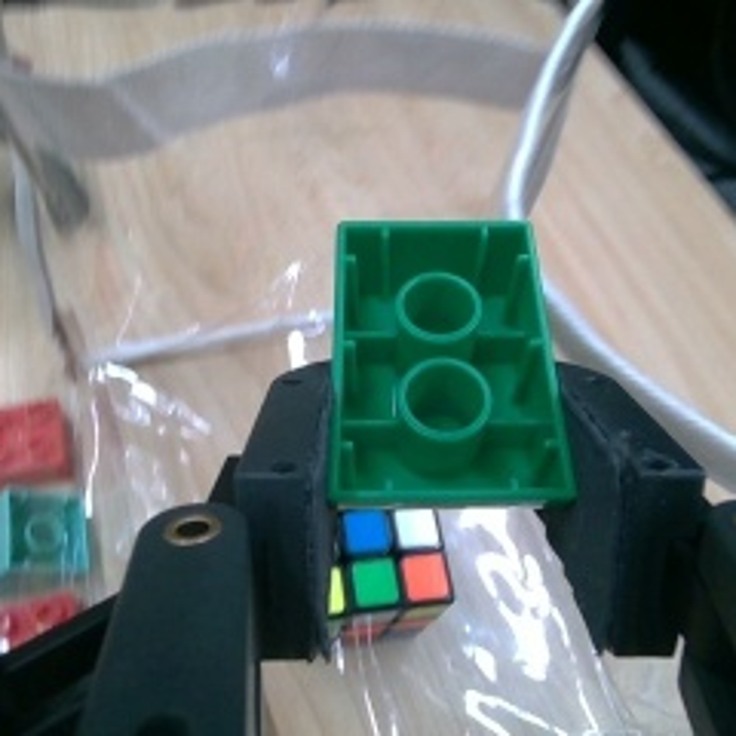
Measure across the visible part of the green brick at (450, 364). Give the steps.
Real size ≈ 3.0 cm
Endpoints: (332, 364), (553, 364)
Size in pixels = 553 - 332 = 221 px
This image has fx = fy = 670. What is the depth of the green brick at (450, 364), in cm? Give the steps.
Distance = focal length × real size / size in pixels = 670 × 3.0 / 221 = 9.1 cm
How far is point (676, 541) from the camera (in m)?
0.072
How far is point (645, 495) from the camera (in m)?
0.071
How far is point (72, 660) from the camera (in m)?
0.063
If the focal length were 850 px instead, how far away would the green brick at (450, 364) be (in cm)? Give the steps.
Distance = focal length × real size / size in pixels = 850 × 3.0 / 221 = 11.5 cm
